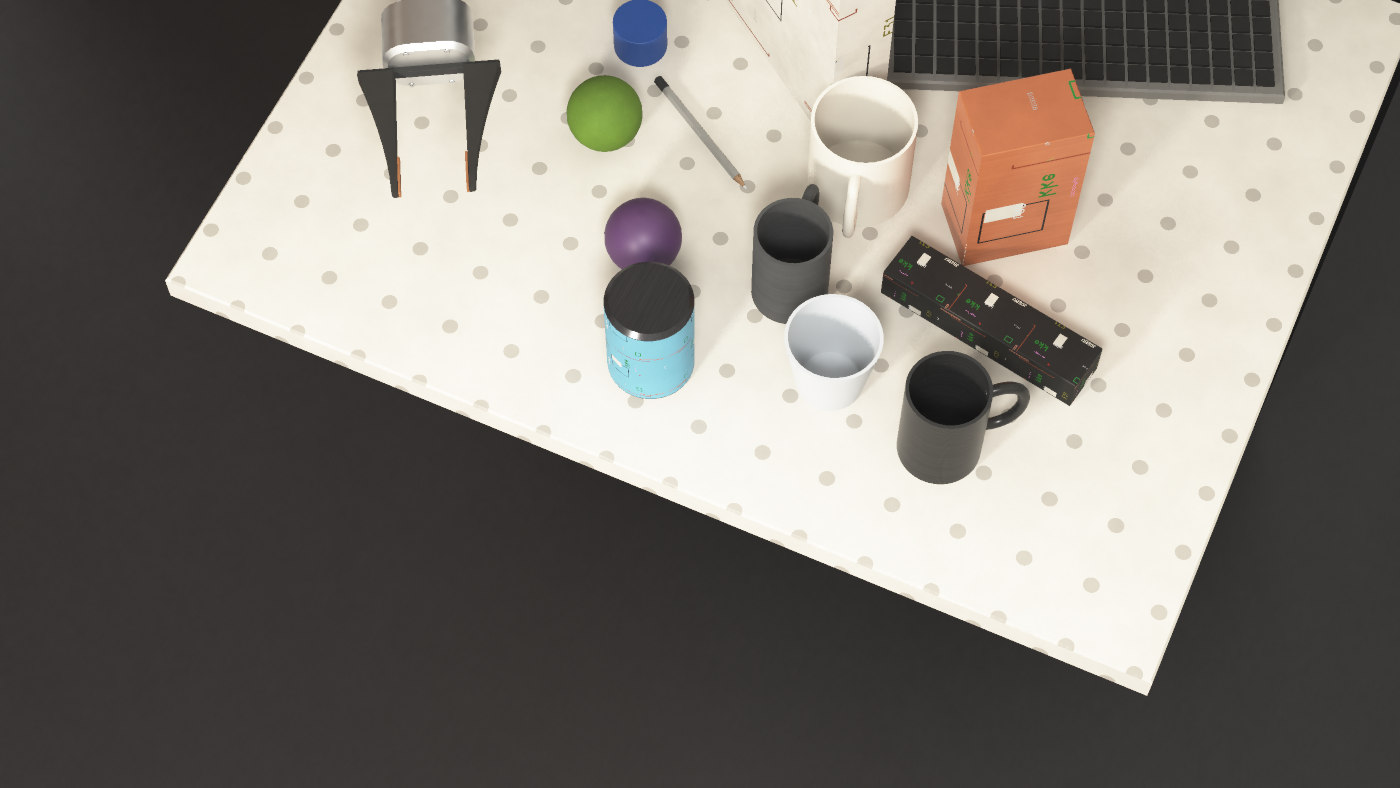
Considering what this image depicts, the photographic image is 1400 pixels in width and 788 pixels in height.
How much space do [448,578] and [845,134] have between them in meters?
1.052

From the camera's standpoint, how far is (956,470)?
84.27 inches

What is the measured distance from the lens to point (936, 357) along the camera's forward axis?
2.103 meters

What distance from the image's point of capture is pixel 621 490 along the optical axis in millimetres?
3202

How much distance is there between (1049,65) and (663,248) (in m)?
0.404

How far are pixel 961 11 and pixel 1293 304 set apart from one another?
1.317 ft

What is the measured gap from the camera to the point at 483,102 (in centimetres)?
215.5

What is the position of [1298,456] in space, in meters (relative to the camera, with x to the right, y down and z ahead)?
(0.739, 0.077, 3.224)

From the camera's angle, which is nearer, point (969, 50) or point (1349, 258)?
point (969, 50)

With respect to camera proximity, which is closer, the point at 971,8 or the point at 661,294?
the point at 661,294

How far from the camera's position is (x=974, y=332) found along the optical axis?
2.195m

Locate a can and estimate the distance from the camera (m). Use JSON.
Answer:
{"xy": [650, 329], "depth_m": 2.101}

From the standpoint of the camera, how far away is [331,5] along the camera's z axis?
3537mm

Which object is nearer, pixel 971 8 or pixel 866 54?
pixel 866 54

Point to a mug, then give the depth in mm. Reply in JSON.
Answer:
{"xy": [862, 136], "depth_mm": 2305}

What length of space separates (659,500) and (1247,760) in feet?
2.508

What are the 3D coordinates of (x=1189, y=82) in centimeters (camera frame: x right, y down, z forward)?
(43.7, -27.8, 232.8)

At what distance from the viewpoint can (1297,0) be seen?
2.386 m

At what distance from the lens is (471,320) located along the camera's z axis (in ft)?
7.319
